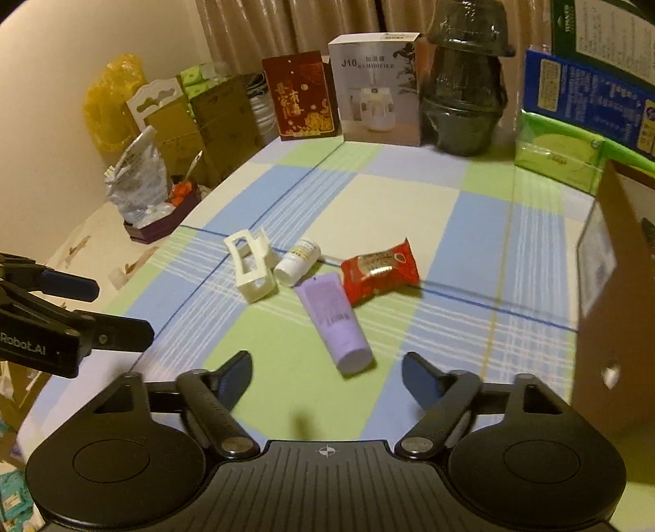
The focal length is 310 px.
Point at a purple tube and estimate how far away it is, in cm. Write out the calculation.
Location: (321, 294)
Opposite edges: (319, 333), (354, 314)
Size in pixels = √((354 − 319)² + (333 − 314)²) = 40 px
True size ≈ 3.0 cm
Depth = focal length × true size / size in pixels = 310 × 3.0 / 40 = 23.2 cm
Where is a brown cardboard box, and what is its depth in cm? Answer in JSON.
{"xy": [224, 131], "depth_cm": 103.0}
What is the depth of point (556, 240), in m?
0.269
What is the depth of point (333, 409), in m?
0.204
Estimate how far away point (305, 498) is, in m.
0.043
